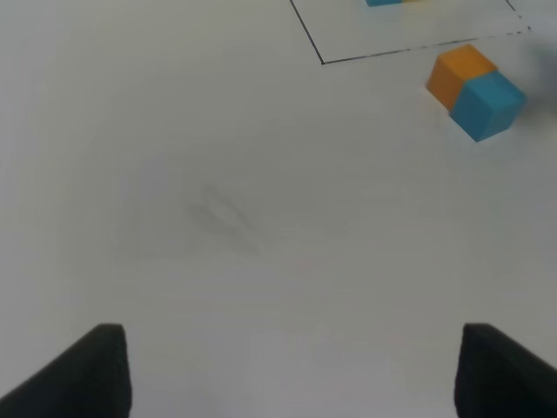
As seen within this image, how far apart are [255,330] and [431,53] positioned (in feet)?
1.124

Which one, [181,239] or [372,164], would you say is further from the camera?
[372,164]

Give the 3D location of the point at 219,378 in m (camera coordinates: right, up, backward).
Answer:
(-0.041, -0.107, -0.342)

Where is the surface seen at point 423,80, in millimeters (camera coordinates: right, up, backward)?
(135, 127, -514)

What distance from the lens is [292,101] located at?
1.602 ft

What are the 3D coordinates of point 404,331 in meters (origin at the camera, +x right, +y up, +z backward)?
(0.084, -0.082, -0.368)

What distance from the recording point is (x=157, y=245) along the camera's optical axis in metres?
0.395

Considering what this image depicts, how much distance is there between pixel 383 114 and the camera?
0.485m

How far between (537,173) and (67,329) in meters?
0.391

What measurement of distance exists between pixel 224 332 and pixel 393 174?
19.5 centimetres

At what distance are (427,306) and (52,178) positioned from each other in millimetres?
305

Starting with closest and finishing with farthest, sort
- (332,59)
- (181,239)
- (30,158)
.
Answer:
1. (181,239)
2. (30,158)
3. (332,59)

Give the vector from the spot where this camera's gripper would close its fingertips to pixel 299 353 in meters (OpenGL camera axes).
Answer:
(0.008, -0.065, -0.230)

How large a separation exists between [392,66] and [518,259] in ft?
0.742

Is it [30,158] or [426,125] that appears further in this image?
[426,125]

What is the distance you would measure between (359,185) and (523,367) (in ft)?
1.127

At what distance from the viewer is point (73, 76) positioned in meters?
0.489

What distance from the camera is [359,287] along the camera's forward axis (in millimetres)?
385

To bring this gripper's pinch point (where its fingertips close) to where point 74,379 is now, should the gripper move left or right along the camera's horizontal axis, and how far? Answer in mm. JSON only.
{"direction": "left", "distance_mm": 40}

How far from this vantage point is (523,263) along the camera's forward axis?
0.404 m

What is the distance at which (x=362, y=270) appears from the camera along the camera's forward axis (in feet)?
1.288

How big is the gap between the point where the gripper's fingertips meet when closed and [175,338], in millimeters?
250

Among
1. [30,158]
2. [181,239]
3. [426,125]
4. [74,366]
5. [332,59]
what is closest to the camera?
[74,366]

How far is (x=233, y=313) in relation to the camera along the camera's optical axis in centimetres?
36.8

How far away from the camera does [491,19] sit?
0.574m

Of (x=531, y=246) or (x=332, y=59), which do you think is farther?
(x=332, y=59)

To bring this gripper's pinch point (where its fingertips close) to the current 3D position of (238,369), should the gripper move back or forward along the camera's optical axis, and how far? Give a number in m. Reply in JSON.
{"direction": "forward", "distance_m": 0.222}
